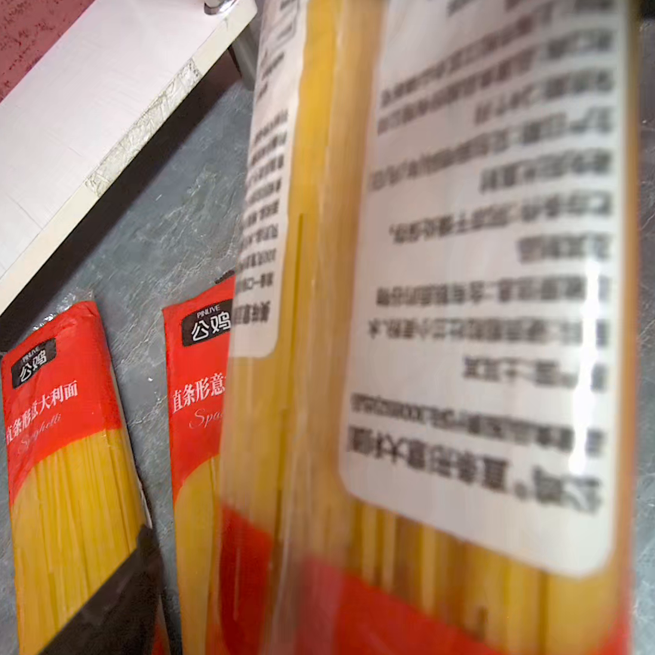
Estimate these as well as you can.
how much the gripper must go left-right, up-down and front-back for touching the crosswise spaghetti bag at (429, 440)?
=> Estimate: 1.6 cm right, 5.3 cm up and 2.2 cm back.
